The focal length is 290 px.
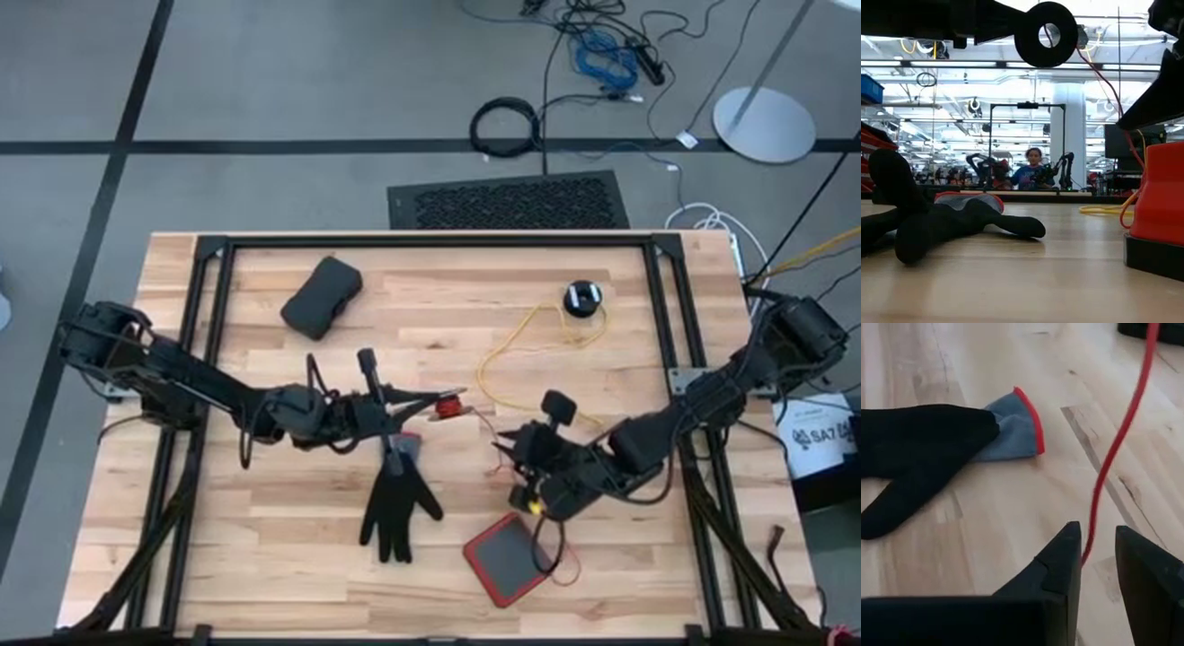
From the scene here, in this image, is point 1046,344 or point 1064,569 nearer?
point 1064,569

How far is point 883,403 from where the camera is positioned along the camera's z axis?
30.1 cm

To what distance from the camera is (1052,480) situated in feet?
0.801

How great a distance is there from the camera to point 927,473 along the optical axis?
0.235 metres

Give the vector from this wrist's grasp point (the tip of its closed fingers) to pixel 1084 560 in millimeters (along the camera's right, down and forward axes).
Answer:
(15, 34, 94)

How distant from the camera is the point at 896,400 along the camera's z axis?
0.996 feet

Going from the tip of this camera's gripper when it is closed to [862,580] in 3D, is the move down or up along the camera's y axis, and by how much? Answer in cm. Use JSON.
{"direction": "down", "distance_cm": 4.1}

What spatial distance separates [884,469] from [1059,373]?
212mm

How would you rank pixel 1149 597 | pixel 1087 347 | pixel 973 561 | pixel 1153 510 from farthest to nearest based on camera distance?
pixel 1087 347, pixel 1153 510, pixel 973 561, pixel 1149 597

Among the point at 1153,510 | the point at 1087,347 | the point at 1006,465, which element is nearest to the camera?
the point at 1153,510

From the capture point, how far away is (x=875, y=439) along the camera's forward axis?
25.5 centimetres

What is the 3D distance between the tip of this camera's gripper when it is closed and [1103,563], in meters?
0.105

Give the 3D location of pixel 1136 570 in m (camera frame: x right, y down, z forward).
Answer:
(0.032, 0.024, 0.076)

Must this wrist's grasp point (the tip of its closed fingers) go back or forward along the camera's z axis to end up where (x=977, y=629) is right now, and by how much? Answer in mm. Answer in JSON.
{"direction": "back", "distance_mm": 69}

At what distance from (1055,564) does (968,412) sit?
221 millimetres

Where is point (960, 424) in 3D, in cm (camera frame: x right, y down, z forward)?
(-5.2, -5.1, 26.0)

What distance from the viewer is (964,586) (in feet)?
0.637

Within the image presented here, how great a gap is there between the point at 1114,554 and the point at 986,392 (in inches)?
8.30

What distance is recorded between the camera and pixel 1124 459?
0.847ft

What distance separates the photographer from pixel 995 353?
1.178 feet

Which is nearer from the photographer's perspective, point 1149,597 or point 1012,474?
point 1149,597

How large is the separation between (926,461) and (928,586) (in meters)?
0.095

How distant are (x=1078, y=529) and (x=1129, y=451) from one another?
191mm

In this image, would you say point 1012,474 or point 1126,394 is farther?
point 1126,394

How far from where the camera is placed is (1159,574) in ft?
0.208

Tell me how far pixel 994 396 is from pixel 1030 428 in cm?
8.1

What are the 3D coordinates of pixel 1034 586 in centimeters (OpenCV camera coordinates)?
(0.3, 2.1, 6.1)
